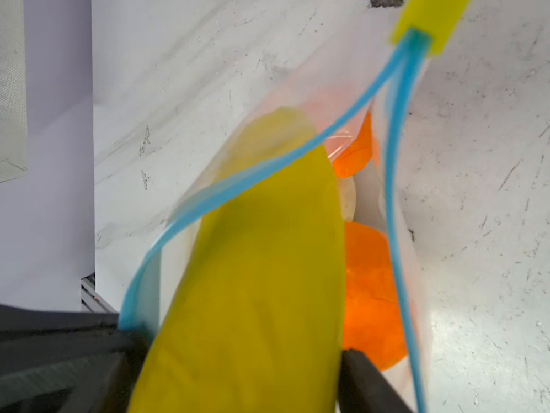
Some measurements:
The estimated depth of the surface at (484, 396) from the camera is 298 mm.
The distance from the camera to the surface at (352, 27) is 299 mm.
Seen from the camera, the surface at (171, 333) lies at a depth of 85 mm.
Looking at the surface at (252, 75) and the surface at (93, 411), the camera sits closer to the surface at (93, 411).
As far as I can tell, the surface at (20, 121) is 465 mm from the camera.
